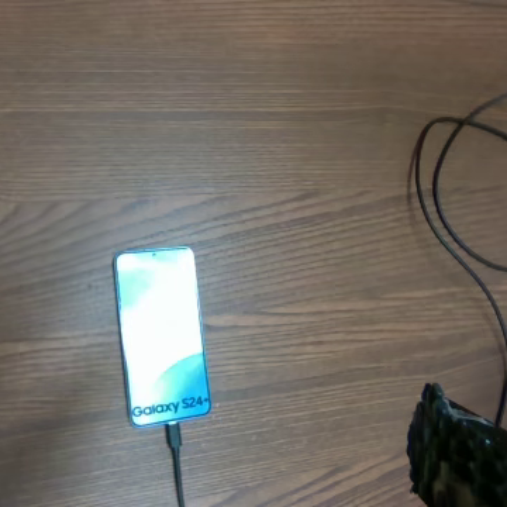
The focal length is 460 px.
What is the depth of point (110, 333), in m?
0.42
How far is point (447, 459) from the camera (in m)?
0.09
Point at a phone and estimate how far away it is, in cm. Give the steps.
Location: (161, 321)
Edge pixels: (152, 250), (171, 422)
Size in pixels = sqrt((171 - 152)^2 + (422 - 250)^2) = 173 px
Real size ≈ 15.8 cm
Depth = focal length * real size / size in pixels = 460 * 15.8 / 173 = 42.0 cm
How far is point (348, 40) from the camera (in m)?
0.55
